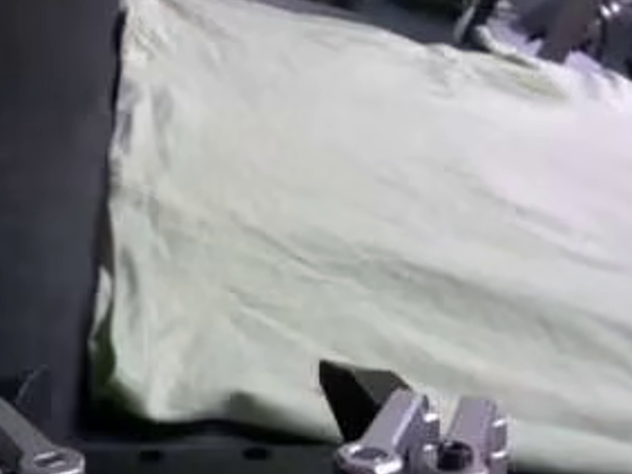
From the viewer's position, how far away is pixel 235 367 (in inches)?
10.30

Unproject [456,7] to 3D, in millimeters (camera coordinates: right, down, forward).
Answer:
(720, -1216, 4077)

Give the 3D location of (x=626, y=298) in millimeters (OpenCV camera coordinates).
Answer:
(153, 30, 414)

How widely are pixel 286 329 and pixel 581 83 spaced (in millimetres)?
493

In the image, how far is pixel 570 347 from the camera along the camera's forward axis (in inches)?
14.06

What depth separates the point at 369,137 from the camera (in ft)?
1.53

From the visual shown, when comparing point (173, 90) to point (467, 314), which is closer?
point (467, 314)

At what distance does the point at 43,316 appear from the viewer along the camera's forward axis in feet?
0.82

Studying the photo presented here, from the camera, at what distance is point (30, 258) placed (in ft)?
0.89

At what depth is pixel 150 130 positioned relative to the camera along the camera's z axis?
1.227 ft

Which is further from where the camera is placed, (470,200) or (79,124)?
(470,200)

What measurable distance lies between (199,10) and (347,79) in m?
0.12

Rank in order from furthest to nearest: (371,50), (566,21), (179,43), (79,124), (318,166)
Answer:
(566,21), (371,50), (179,43), (318,166), (79,124)

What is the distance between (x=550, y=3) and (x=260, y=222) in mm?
3043

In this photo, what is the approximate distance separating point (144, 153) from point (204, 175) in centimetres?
3.2

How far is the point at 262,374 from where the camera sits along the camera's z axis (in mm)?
263

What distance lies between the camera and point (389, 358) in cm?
30.2

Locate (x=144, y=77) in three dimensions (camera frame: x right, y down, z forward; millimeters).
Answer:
(-100, -93, 416)

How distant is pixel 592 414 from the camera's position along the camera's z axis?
0.32m

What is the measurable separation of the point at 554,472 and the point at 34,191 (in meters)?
0.23

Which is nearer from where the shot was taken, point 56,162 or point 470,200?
point 56,162

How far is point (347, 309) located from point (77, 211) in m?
0.12

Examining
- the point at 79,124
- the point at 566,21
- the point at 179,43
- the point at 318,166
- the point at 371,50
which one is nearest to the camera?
the point at 79,124
